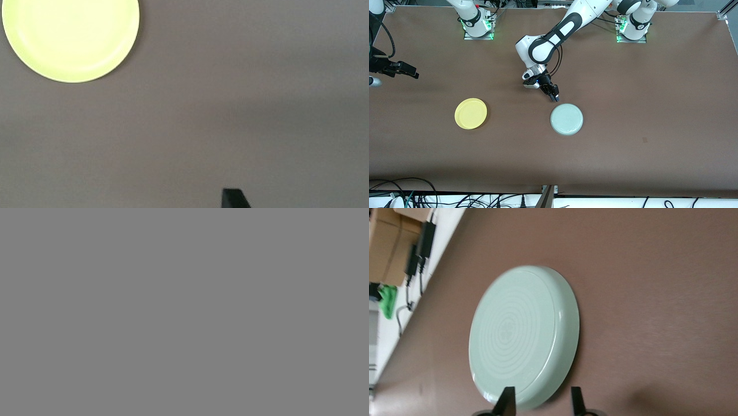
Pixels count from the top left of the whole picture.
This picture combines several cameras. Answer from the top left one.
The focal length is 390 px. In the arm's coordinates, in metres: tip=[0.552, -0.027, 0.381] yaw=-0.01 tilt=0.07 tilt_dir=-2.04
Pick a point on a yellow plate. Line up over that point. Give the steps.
Yellow plate: at (71, 13)
Going straight down, the gripper lands at: (136, 51)
Gap right in the picture ≈ -0.090 m
Gap up in the picture ≈ 0.055 m
Picture right, in the arm's axes = (cos(yaw), sin(yaw)) = (cos(-0.01), sin(-0.01)) = (1.000, -0.010)
Picture up, in the arm's axes = (-sin(yaw), cos(yaw)) = (0.010, 1.000)
Move = gap right × picture right + gap up × picture up = -0.090 × (1.000, -0.010) + 0.055 × (0.010, 1.000) = (-0.089, 0.056) m
Target = tip + move = (0.552, -0.027) + (-0.089, 0.056) = (0.463, 0.029) m
Distance to move = √((-0.089)² + 0.056²) = 0.105 m
Lined up before moving (within 0.02 m)? 0.105 ≥ 0.02, so no
